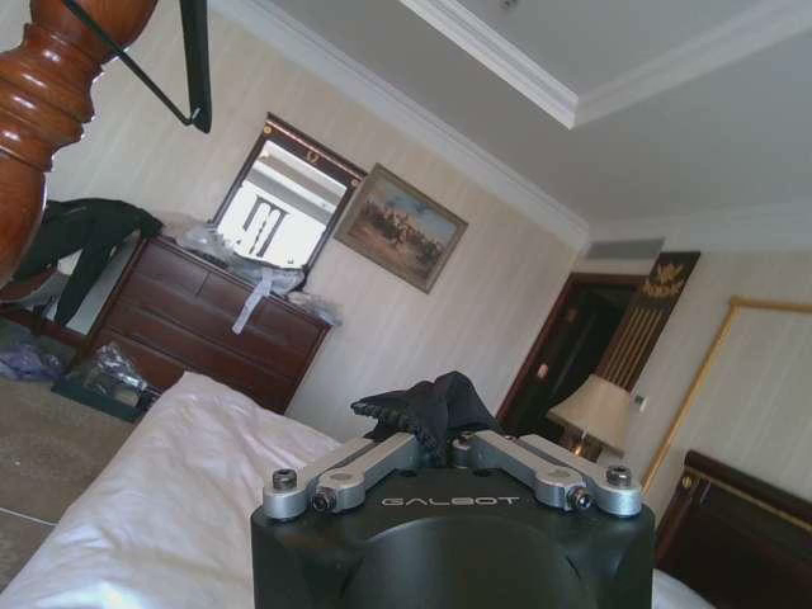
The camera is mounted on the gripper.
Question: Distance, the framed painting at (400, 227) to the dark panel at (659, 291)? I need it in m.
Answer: about 1.76 m

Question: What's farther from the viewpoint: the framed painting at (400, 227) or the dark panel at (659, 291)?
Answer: the framed painting

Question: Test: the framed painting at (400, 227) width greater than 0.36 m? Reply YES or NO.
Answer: YES

